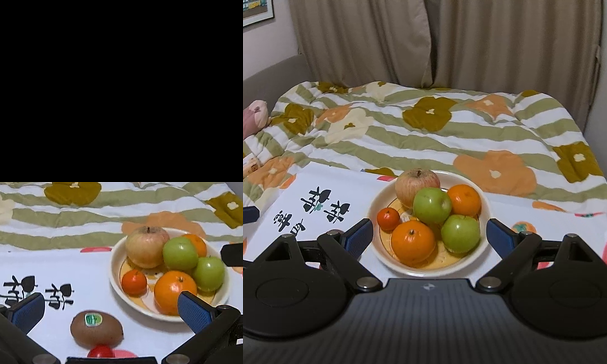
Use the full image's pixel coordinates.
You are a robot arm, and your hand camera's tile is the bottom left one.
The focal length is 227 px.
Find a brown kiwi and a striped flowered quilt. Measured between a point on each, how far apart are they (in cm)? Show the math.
Brown kiwi: pixel (95, 327), depth: about 25.7 cm
Striped flowered quilt: pixel (68, 202), depth: about 91.0 cm
Difference across the image: about 30.9 cm
Depth difference = 91.0 - 25.7 = 65.3 cm
Straight-line distance = sqrt(difference across the image^2 + depth difference^2) = sqrt(30.9^2 + 65.3^2) = 72.2 cm
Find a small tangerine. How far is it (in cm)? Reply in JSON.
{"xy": [134, 281], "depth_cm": 31.9}
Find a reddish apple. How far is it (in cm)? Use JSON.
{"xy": [146, 245], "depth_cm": 33.6}
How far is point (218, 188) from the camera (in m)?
0.961
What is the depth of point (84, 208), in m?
0.872
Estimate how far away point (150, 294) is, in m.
0.333
